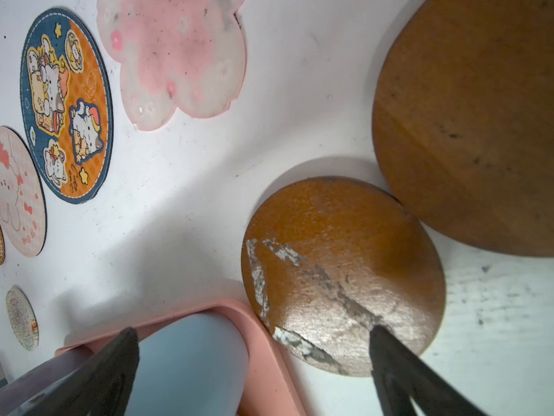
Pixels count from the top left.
1. What distance separates point x=87, y=273 from the camera in cm?
About 26.0 cm from the camera.
2. depth from camera for point x=381, y=379
I need it in cm.
That's 9.1 cm.
3. what depth is point x=205, y=131 at
I need it in cm.
Maybe 16.3 cm.
4. In this picture, how far from the camera is point x=40, y=114 in cm?
Somewhere near 24.1 cm.
5. Who is nearer to the camera, point x=259, y=329 or point x=404, y=296?
Point x=404, y=296 is closer.
6. Give me the range from the camera to point x=244, y=83. I need it in cm.
Around 14.6 cm.
